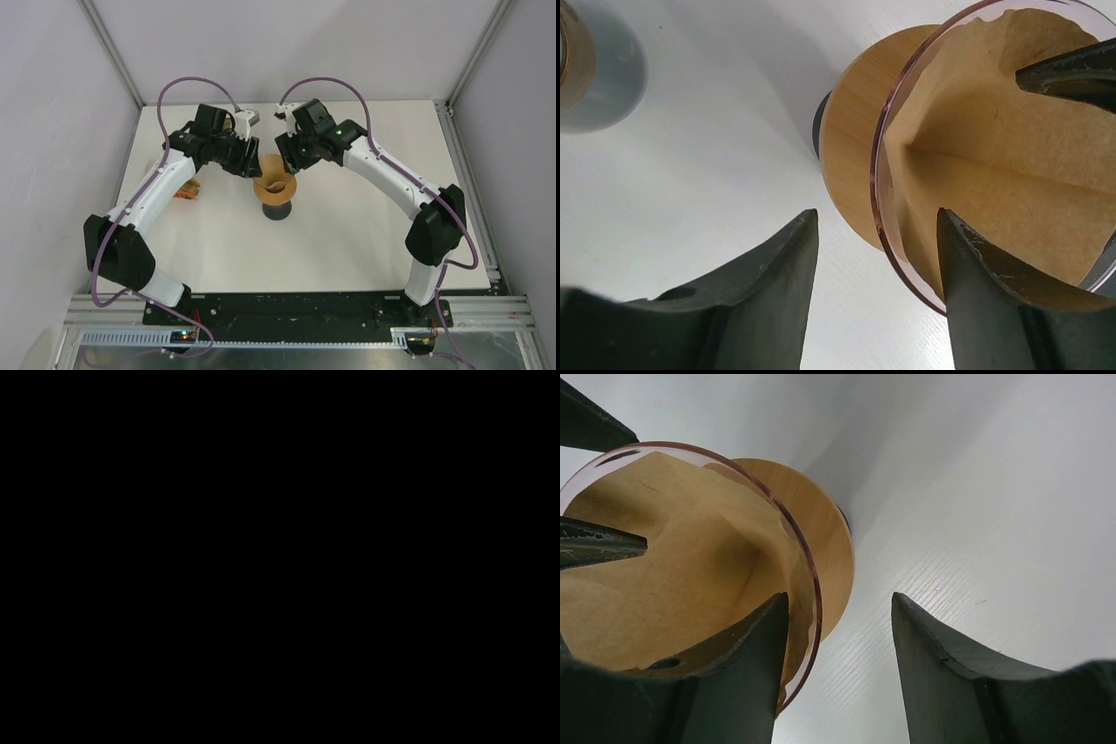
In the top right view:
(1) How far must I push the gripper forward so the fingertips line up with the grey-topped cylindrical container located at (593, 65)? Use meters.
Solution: roughly 0.094 m
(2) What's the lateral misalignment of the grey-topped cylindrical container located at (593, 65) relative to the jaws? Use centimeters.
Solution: 15.0 cm to the left
